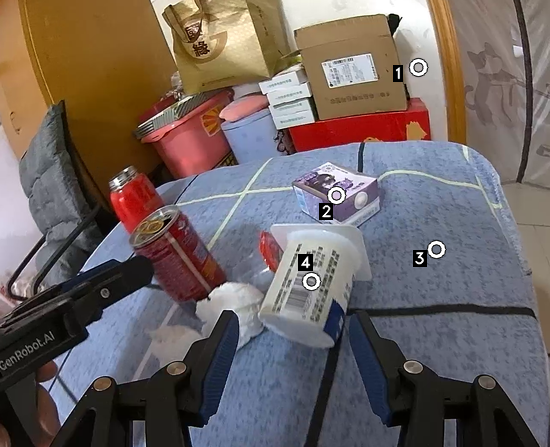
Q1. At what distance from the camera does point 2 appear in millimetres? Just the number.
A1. 215

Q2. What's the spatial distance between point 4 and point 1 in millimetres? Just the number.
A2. 792

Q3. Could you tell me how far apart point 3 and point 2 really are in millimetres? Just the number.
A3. 93

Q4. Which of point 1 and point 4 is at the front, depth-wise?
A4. point 4

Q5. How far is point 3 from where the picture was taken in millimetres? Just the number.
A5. 172

